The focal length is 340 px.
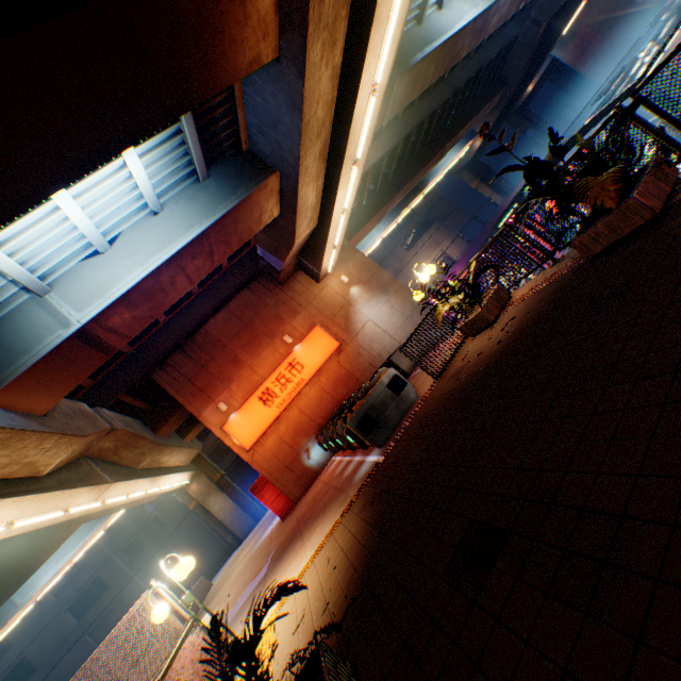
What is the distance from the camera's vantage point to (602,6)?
105ft

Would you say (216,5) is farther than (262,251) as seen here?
No

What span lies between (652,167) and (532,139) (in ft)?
182

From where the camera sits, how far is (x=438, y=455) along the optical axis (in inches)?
198

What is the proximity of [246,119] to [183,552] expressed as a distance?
134 feet

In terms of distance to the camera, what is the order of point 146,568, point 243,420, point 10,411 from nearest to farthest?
point 10,411 < point 243,420 < point 146,568

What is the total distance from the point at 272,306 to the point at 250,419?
19.0ft

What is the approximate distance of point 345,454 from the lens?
12766 millimetres

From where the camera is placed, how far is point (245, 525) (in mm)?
25859

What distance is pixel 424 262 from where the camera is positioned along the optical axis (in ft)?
167

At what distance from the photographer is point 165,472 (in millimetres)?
19172

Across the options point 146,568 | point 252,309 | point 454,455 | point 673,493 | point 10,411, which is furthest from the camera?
point 146,568

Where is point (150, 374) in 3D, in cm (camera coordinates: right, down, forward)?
(-940, 166, 1686)

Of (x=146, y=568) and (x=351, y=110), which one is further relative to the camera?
(x=146, y=568)

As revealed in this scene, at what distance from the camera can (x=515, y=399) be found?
421cm

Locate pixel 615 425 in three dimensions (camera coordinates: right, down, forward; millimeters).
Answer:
(2064, 635, 2555)

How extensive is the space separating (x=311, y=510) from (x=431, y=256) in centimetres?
4626

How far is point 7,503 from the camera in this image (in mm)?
8266

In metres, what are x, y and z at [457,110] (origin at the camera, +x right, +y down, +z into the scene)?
(10.14, -20.05, 29.64)

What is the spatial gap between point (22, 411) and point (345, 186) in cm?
1169

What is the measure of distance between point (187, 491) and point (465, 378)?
26563mm

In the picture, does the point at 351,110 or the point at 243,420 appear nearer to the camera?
the point at 351,110

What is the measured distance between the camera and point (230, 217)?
412 inches
